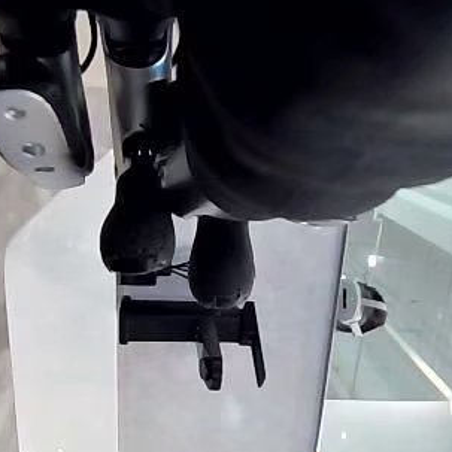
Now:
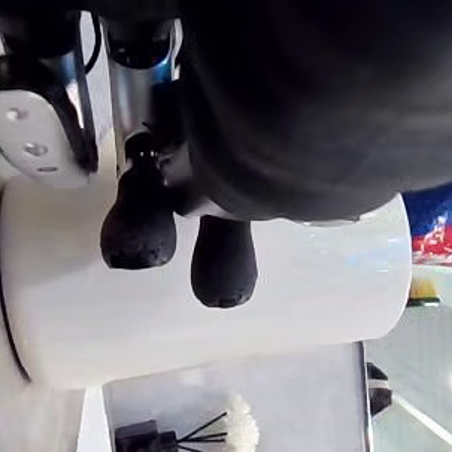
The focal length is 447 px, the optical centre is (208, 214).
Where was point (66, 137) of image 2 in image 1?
on the gripper
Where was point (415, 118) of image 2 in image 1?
on the gripper
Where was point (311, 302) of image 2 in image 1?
hidden
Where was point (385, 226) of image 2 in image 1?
hidden
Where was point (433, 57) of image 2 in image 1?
on the gripper
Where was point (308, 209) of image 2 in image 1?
on the gripper
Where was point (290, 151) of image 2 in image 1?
on the gripper
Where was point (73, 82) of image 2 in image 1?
on the gripper
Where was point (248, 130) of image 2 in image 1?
on the gripper
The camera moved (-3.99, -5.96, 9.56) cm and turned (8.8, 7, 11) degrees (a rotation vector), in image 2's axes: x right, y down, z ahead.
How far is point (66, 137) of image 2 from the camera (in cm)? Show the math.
In image 1: it moves with the camera, so can't triangulate
Depth by eye: about 9.9 cm
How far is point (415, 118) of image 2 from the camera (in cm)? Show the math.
In image 1: it moves with the camera, so can't triangulate
Depth by eye: about 5.7 cm
